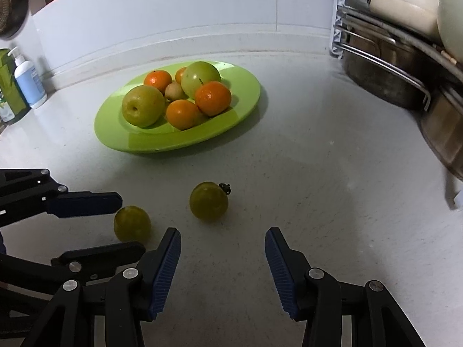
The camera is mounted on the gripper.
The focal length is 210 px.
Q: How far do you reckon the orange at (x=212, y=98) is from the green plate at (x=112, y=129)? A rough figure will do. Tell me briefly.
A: Estimated: 13 cm.
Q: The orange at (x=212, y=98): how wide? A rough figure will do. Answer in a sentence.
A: I'd say 4 cm.
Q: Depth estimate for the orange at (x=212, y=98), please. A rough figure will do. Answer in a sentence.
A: I'd estimate 21 cm.
